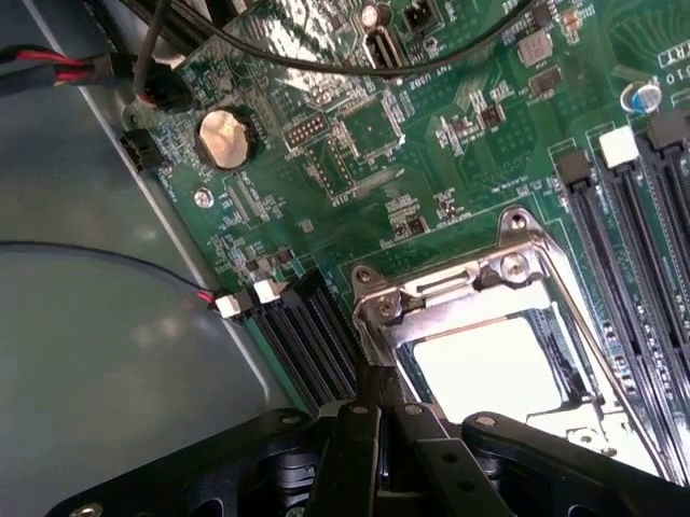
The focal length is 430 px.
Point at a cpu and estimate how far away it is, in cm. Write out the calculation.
Location: (486, 363)
Edges: (433, 392), (547, 361)
Span in pixels = sqrt((547 - 433)**2 + (392 - 361)**2) = 118 px
Physical span ~ 4.2 cm
Depth = focal length * physical span / span in pixels = 430 * 4.2 / 118 = 15.3 cm
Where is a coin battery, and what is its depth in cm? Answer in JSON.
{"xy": [226, 138], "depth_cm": 15.0}
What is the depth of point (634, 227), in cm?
12.1
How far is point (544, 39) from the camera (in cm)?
11.1
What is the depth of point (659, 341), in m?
0.131
